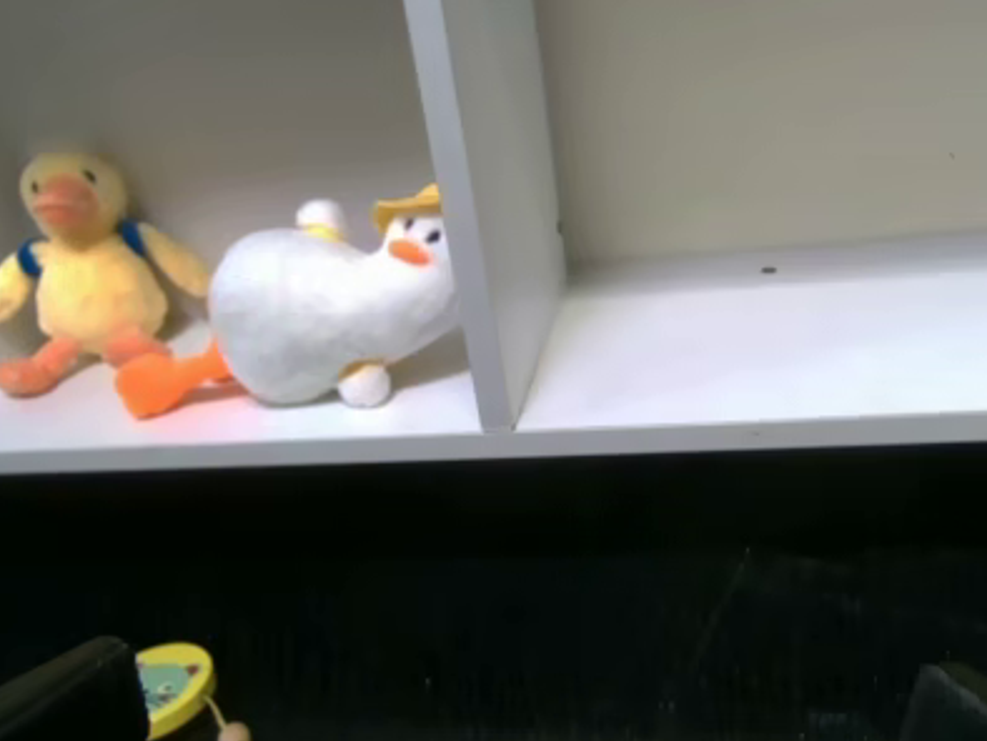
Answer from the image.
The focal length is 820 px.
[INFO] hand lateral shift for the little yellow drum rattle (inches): 6.1 to the left
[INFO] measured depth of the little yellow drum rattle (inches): 13.6
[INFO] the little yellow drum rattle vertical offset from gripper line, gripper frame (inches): 7.2 down
